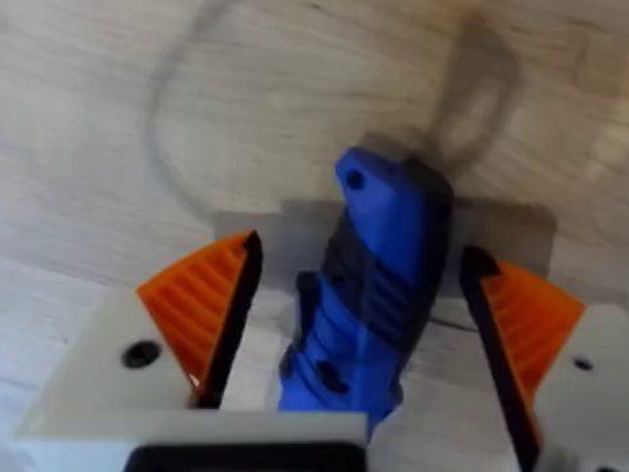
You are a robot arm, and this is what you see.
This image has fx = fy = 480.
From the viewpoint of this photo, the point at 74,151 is 0.212 m away.
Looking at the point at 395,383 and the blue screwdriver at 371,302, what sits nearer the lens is the blue screwdriver at 371,302.
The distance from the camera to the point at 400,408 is 0.247 m.
